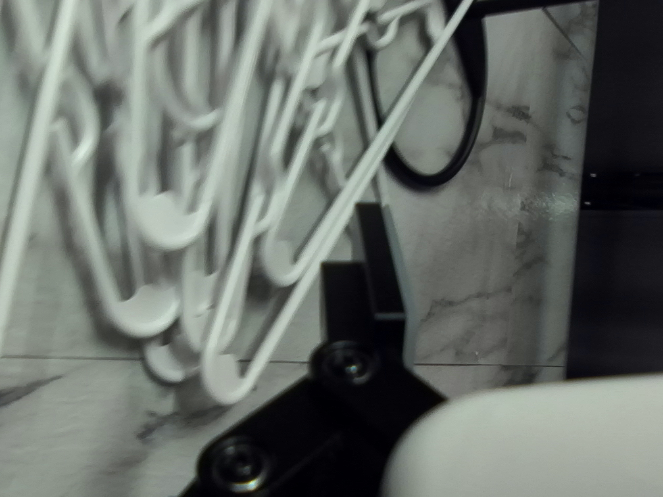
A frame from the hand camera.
Which would the camera see as farther away: the surface at x=441, y=203 or the surface at x=76, y=312?
the surface at x=441, y=203

How distant is the surface at x=426, y=173 from the surface at x=90, y=258?
11.4 inches

What is the Euclidean distance between the surface at x=441, y=203 and the surface at x=144, y=258?
11.9 inches

